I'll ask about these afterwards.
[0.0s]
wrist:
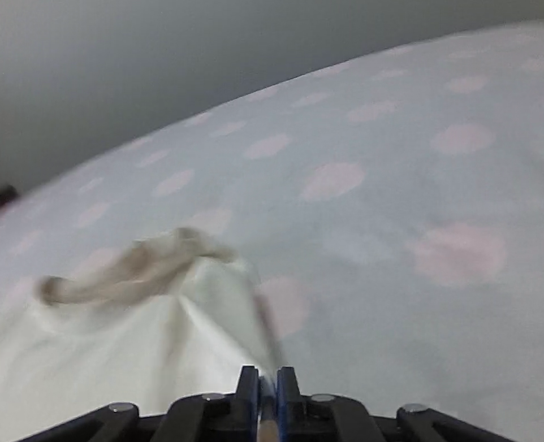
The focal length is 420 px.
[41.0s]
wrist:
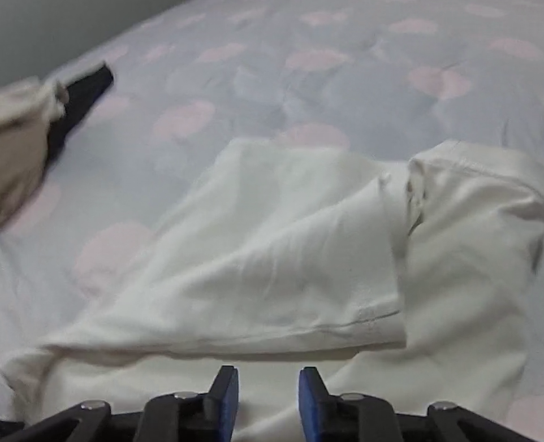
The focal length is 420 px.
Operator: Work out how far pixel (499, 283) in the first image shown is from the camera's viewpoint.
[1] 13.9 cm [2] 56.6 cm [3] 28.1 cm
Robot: [3]
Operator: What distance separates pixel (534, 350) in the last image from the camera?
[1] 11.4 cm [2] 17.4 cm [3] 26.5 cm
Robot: [2]
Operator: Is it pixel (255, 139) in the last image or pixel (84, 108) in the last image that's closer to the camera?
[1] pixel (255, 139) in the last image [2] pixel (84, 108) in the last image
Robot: [1]
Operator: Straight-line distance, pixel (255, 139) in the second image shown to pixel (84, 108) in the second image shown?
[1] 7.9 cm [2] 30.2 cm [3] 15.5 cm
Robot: [2]
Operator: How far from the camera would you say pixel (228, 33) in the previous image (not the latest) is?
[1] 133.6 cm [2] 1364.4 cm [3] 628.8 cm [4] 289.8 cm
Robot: [1]
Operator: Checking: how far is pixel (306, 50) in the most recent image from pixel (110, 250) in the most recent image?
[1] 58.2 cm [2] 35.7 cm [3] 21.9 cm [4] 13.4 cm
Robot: [2]
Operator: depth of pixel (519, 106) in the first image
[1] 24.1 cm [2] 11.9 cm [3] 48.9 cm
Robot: [3]
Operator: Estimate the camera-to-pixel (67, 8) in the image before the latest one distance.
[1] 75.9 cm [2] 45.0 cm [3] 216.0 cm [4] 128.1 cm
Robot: [4]
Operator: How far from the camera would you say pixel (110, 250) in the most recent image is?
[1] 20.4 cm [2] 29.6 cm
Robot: [2]
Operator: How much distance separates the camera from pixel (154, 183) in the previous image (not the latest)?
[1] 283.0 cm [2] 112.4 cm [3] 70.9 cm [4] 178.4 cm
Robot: [3]
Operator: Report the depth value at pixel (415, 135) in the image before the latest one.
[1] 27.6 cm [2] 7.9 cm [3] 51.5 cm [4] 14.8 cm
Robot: [3]
